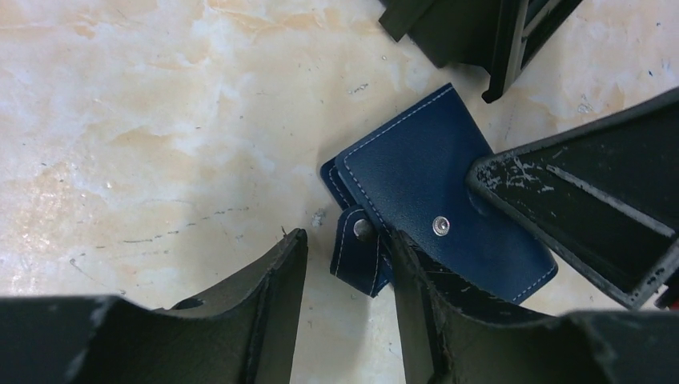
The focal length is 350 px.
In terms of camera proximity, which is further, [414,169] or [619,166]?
[414,169]

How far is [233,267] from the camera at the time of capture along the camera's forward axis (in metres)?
0.144

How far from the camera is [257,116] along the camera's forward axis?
0.150 m

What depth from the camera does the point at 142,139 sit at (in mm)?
138

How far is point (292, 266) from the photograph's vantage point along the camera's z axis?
0.361 feet

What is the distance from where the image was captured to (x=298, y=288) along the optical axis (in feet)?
0.406

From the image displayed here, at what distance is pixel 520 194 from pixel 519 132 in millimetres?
65

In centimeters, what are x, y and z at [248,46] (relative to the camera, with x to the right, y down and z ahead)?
(-4.2, -6.4, 15.1)

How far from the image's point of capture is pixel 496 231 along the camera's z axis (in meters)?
0.159

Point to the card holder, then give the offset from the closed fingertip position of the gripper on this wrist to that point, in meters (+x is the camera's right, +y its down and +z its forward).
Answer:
(432, 192), offset (0.038, -0.019, 0.002)

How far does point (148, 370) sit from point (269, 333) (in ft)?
0.141

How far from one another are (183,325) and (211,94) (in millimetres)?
124

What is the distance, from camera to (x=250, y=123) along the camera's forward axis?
0.490 feet

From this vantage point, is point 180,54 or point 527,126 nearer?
point 180,54

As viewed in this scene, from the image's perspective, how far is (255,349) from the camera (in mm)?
68

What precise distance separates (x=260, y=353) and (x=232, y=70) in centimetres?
12.0

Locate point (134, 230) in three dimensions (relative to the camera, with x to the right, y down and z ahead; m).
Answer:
(-0.083, 0.015, 0.136)
